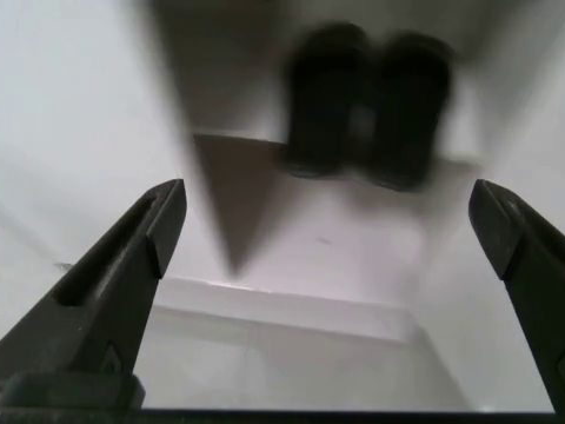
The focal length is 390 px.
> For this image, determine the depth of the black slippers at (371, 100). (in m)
~0.309 m
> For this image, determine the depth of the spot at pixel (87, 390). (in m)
~0.061 m
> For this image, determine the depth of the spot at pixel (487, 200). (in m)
~0.111 m
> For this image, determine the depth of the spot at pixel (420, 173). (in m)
~0.290 m
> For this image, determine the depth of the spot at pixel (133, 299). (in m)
~0.092 m
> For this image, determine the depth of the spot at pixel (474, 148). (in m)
~0.314 m
